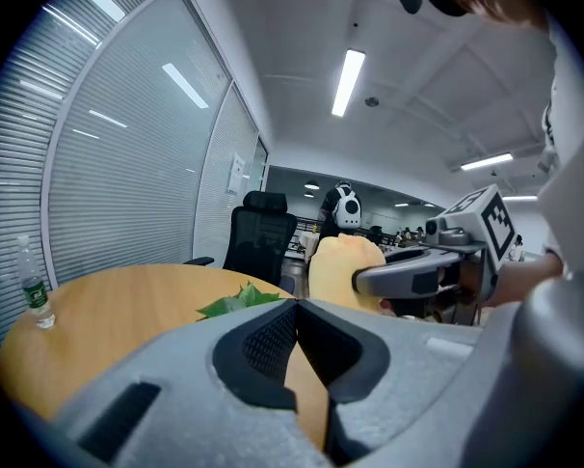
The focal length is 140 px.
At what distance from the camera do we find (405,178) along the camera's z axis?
3.104m

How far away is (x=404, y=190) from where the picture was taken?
3220 millimetres

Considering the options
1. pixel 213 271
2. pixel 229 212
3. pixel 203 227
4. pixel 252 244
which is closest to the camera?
pixel 213 271

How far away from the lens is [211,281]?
614 millimetres

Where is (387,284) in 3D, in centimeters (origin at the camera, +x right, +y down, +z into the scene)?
(8.3, 4.4, 10.9)

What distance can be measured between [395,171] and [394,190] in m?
0.508

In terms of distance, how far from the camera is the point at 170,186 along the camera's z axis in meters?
0.858

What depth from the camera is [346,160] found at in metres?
3.172

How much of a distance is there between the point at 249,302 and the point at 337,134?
12.675 feet

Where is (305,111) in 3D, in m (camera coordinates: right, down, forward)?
(0.297, -2.724, 2.633)

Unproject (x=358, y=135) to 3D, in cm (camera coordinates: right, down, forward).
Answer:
(158.3, -236.9, 289.6)

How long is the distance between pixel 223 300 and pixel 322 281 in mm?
188

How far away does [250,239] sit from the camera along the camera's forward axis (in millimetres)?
1111

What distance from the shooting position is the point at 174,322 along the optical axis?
331mm

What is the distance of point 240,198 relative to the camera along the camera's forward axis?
7.208 ft

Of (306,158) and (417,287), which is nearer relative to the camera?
(417,287)

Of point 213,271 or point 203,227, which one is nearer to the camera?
point 213,271

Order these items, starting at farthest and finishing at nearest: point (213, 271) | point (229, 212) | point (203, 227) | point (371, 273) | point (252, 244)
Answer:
point (229, 212) → point (203, 227) → point (252, 244) → point (213, 271) → point (371, 273)

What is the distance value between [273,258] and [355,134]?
355.4 cm

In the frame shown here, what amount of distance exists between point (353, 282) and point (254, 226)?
1.060 m

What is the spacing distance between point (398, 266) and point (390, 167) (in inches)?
165.57

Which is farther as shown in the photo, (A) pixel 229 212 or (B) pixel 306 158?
(B) pixel 306 158

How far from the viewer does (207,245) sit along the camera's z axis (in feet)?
5.064
